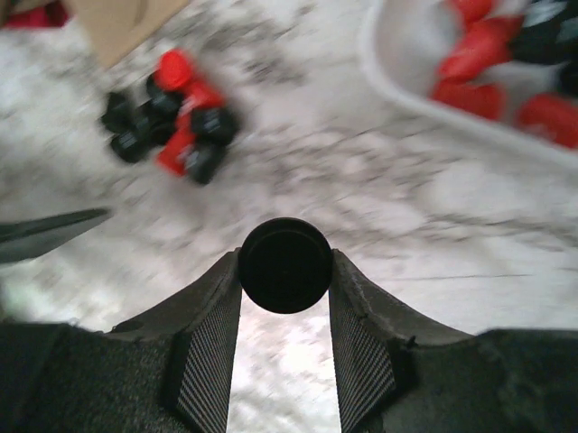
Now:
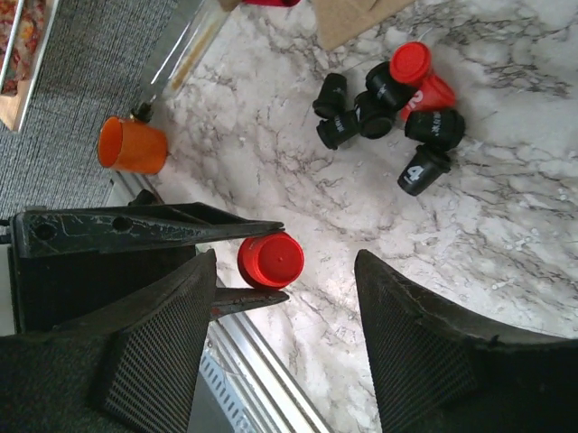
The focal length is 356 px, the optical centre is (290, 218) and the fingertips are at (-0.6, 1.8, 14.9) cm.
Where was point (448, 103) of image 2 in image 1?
[216, 102]
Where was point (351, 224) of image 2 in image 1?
[165, 235]
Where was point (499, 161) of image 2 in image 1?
[273, 145]
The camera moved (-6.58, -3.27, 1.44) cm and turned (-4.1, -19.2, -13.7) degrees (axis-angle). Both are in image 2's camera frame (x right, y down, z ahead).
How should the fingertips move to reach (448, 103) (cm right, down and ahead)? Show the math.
Match in image 1: (216, 102)
Lens distortion: small
Corrected for the turn = (216, 102) rotated by (4.1, 19.2, 13.7) degrees = (369, 73)
Shift in x = 369 - 448 = -79 px
Pixels from centre = 369 - 290 = 79 px
Depth = (focal length * move right - pixels from centre * move ahead) / shift = (356 * (-6.58) - 79 * 1.44) / (-79) = (-2342.48 - 113.76) / (-79) = -2456.24 / (-79) = 31.1 cm
Right of the camera ~ 13.9 cm
Down from the camera ~ -10.2 cm
From the fingertips = (right, down, depth) - fingertips = (13.9, -10.2, 31.1) - (-0.6, 1.8, 14.9) = (14.5, -12.0, 16.2) cm
Between the fingers? no
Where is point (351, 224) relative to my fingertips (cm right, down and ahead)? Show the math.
Match in image 1: (165, 235)
Lens distortion: small
Corrected for the turn = (165, 235) rotated by (4.1, 19.2, 13.7) degrees = (291, 195)
Shift in x = 291 - 351 = -60 px
Pixels from centre = 291 - 290 = 1 px
Depth = (focal length * move right - pixels from centre * move ahead) / shift = (356 * (-6.58) - 1 * 1.44) / (-60) = (-2342.48 - 1.44) / (-60) = -2343.92 / (-60) = 39.1 cm
Right of the camera = (x - centre x) * depth / focal length = (351 - 290) * 39.1 / 356 = 6.7 cm
Down from the camera = (y - centre y) * depth / focal length = (224 - 218) * 39.1 / 356 = 0.7 cm
From the fingertips = (right, down, depth) - fingertips = (6.7, 0.7, 39.1) - (-0.6, 1.8, 14.9) = (7.3, -1.1, 24.2) cm
Between the fingers? no
